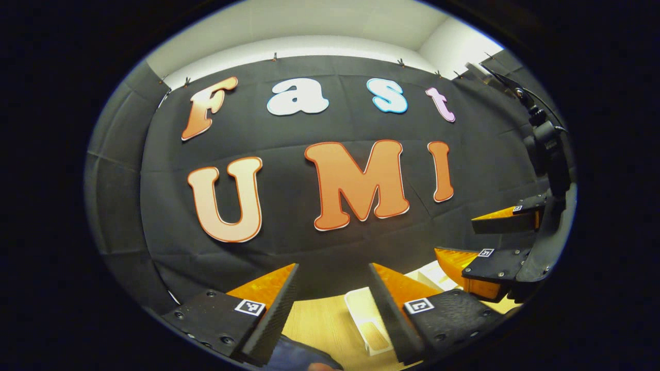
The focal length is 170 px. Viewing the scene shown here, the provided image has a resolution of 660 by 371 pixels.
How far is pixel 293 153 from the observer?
52.9 centimetres

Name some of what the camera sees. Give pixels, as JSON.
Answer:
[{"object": "wooden table", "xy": [320, 324]}, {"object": "schoolbag", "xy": [294, 358]}, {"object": "white divided bookshelf", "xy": [368, 322]}]

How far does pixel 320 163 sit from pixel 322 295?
25.54 inches

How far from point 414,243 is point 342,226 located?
393 millimetres

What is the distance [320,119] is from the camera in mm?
551

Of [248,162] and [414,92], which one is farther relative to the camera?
[414,92]

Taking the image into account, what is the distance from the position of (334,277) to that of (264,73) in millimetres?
1061

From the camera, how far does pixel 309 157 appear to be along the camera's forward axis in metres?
0.53

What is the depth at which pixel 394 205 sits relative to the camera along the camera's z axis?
2.012 ft

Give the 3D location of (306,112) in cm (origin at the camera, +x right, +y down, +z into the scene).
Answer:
(-8.2, -32.5, 54.4)

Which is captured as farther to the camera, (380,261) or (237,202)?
(380,261)

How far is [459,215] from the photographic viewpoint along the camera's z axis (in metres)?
0.74

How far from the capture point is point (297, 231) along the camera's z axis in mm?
547

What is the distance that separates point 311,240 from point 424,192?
0.54m

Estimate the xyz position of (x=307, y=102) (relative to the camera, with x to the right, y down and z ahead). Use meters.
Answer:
(-0.083, -0.382, 0.546)

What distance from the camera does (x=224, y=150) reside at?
1.601ft

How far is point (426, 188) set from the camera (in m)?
0.67
